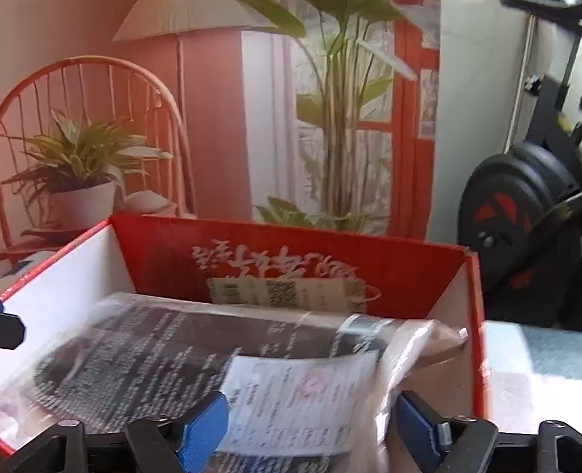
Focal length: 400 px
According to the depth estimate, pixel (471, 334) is 7.1 inches from the camera.
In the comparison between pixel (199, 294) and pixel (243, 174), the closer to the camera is pixel (199, 294).
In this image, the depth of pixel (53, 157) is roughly 27.9 inches.
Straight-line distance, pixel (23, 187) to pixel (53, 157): 3.9 inches.
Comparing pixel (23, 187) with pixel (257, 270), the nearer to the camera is pixel (257, 270).
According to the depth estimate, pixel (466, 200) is 45.0 inches from the camera.
